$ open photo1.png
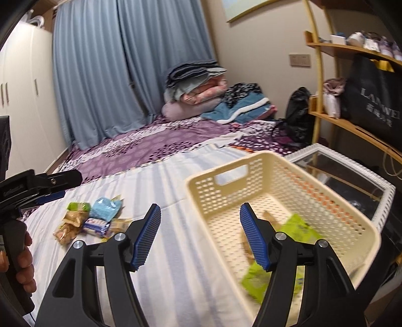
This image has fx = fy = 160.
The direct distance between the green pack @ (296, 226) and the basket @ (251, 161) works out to 15.6 centimeters.
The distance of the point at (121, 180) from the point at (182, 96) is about 98.1 centimeters.
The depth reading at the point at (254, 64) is 107.8 centimeters.
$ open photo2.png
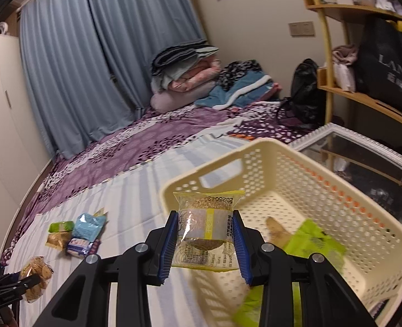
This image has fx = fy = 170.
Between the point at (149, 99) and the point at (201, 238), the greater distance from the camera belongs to the point at (149, 99).
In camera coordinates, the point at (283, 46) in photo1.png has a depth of 71.2 centimeters.
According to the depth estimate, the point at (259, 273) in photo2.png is 6.1 centimeters from the camera.
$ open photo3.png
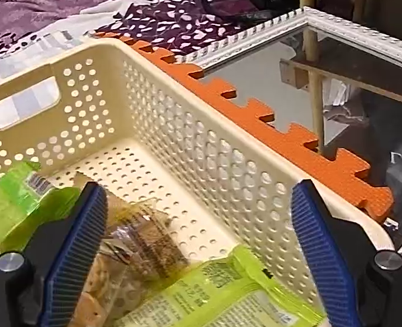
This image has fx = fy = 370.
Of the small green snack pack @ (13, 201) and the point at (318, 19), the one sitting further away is the point at (318, 19).
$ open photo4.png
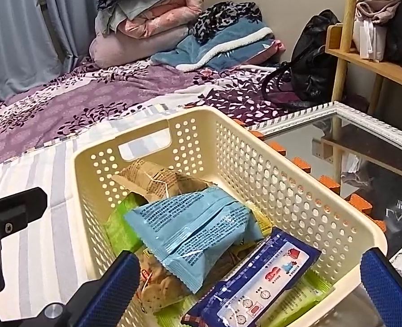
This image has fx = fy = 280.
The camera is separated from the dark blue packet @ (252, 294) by 18.5 centimeters.
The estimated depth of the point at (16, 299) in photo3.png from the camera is 7.1 centimeters.
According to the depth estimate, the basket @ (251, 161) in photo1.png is 29.7 centimeters from the camera.
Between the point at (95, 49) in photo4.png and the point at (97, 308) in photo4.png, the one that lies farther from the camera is the point at (95, 49) in photo4.png.
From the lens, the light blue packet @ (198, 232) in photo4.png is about 21.7 centimeters away.
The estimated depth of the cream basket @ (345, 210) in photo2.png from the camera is 14.1 centimeters.
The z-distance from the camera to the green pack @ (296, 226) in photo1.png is 18.3 centimeters.
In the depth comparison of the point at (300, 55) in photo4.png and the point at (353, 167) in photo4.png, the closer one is the point at (353, 167) in photo4.png.
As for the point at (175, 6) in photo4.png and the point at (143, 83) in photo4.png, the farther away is the point at (175, 6) in photo4.png.
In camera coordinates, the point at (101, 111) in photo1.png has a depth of 129.3 centimeters.
